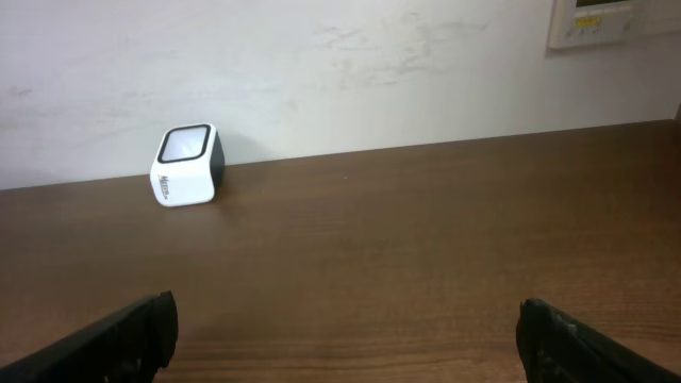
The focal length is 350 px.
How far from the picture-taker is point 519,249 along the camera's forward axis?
35.9 cm

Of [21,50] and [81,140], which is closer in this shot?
[21,50]

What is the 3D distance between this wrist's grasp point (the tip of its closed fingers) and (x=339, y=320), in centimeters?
22.6

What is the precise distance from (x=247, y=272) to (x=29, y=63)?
535 millimetres

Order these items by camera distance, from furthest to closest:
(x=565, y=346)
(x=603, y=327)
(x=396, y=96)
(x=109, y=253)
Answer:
(x=396, y=96) → (x=109, y=253) → (x=603, y=327) → (x=565, y=346)

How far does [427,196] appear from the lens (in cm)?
47.3

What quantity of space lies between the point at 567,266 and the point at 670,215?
162mm

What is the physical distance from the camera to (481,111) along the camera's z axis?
59.6cm

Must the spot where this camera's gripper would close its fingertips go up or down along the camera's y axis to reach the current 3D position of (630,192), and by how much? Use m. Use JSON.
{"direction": "up", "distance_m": 0.033}

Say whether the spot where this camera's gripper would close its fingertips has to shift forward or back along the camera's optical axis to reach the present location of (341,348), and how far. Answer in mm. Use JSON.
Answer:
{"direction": "forward", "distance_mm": 186}

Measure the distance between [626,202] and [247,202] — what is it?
49.0cm

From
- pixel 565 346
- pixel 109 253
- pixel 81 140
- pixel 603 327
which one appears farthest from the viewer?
pixel 81 140

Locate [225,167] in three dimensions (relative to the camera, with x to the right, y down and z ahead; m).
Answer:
(-0.203, -0.041, 0.624)

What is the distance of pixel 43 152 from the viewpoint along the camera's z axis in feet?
2.093

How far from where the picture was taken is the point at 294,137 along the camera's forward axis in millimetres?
621

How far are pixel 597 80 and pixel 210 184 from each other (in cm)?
64.9

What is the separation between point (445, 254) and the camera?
0.365m

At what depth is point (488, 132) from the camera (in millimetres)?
616

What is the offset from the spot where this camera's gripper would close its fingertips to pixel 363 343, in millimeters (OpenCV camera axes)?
(22, 91, 188)

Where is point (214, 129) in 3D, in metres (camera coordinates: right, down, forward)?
(-0.201, -0.100, 0.563)

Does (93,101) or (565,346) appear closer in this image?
(565,346)

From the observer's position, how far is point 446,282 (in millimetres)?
331

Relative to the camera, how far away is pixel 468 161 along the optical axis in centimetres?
55.0

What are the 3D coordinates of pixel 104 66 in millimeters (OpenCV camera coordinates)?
(-381, -202, 560)

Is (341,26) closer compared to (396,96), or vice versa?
(341,26)

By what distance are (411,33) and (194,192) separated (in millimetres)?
411

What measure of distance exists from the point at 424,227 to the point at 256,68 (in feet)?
1.209
